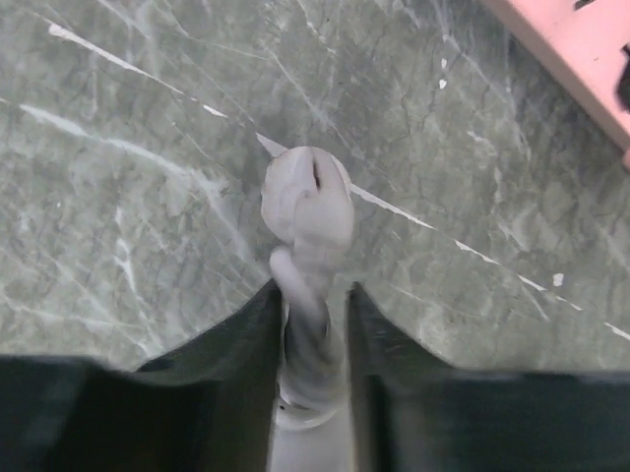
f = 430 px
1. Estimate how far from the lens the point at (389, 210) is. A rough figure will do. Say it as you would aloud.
two hundred eighteen millimetres
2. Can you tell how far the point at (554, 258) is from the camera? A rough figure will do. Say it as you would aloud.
two hundred twenty-three millimetres
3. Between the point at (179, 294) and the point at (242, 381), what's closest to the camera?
the point at (242, 381)
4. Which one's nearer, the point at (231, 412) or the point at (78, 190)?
the point at (231, 412)
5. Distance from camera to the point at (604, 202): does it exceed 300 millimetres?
no
